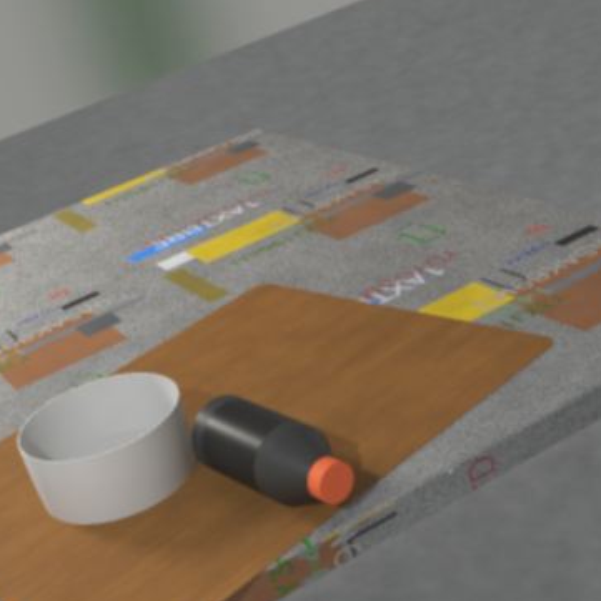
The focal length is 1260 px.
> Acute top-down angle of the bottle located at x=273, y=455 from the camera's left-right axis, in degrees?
51°.
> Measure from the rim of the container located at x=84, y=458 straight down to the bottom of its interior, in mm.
52 millimetres.
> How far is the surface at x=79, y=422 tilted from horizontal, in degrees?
87°.
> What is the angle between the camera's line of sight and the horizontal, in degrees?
23°.
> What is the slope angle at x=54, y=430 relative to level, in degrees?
88°.
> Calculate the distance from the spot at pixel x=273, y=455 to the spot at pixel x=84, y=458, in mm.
150 millimetres.
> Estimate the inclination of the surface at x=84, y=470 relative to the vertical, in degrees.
1°.
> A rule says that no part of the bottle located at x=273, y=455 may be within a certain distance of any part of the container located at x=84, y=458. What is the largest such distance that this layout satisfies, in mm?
16 millimetres.
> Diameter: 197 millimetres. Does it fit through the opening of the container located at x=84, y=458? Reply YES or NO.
NO.
